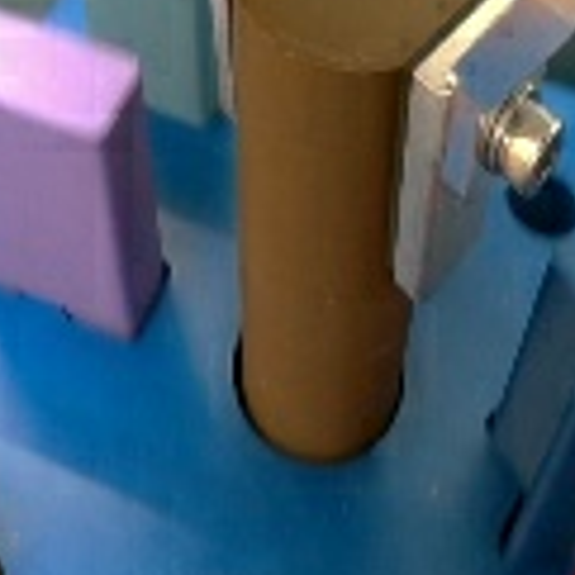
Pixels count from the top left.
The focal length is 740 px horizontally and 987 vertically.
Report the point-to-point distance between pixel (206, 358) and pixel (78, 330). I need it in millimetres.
33
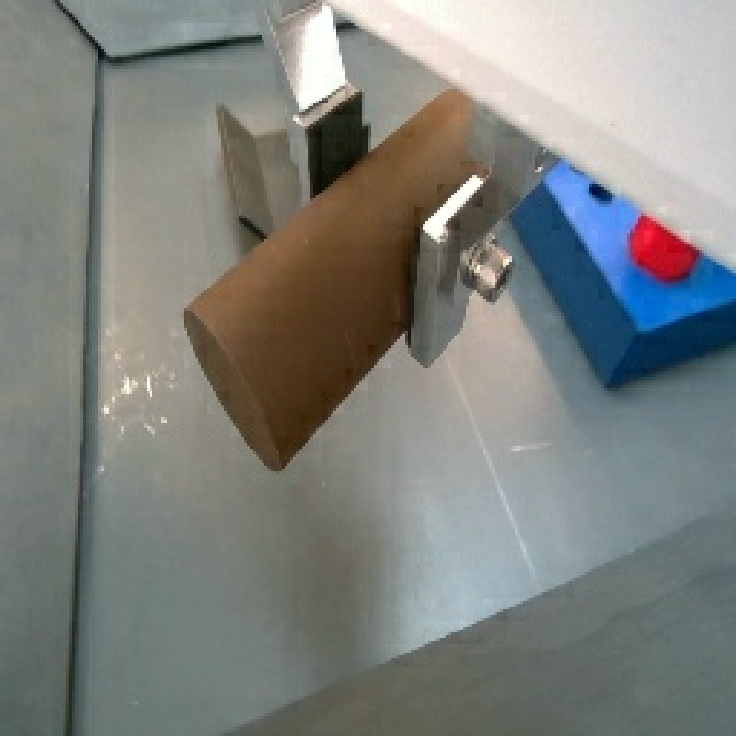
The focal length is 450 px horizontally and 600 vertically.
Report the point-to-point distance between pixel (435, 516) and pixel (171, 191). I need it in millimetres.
316
